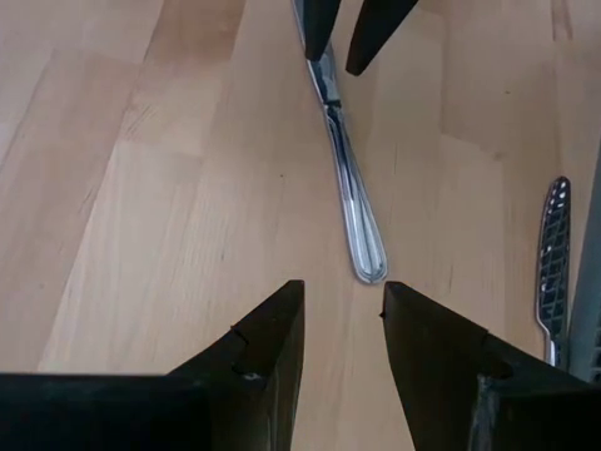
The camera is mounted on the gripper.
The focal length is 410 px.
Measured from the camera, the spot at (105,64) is 22.6 cm away.
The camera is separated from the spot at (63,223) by 19.5 cm.
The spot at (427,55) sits 28.4 cm from the camera.
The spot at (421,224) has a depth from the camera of 24.2 cm.
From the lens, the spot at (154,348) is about 18.8 cm away.
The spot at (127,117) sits 21.9 cm from the camera.
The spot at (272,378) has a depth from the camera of 6.5 cm.
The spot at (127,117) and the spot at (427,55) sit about 20.3 cm from each other.
